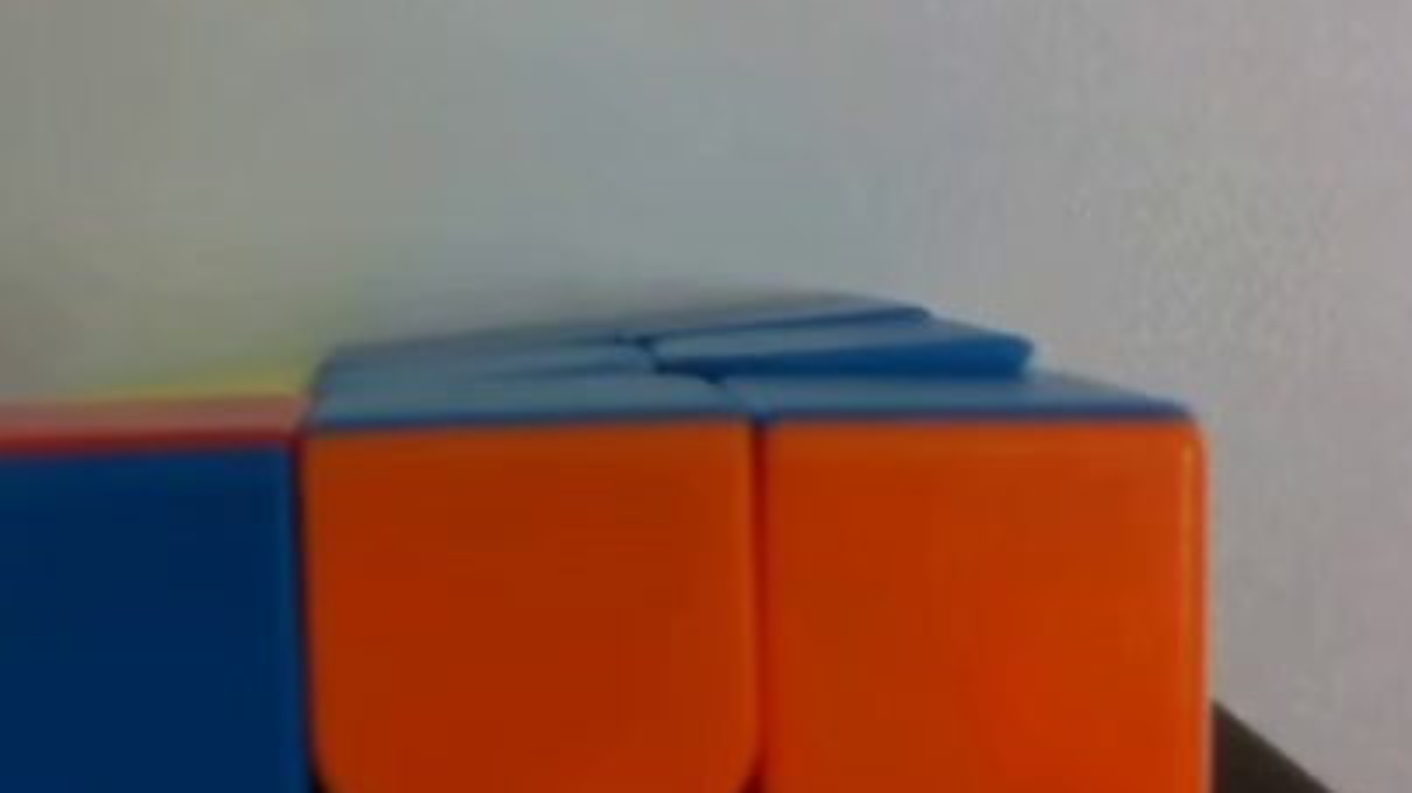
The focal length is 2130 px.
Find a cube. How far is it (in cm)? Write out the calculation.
Pixel: (539, 749)
Edge pixels: (308, 649), (756, 637)
Size in the image = sqrt((756 - 308)^2 + (649 - 637)^2) = 448 px
Actual size: about 1.8 cm
Distance from the camera = focal length * actual size / size in the image = 2130 * 1.8 / 448 = 8.6 cm
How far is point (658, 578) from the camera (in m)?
0.084
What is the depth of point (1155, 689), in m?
0.085
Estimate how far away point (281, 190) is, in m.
0.141
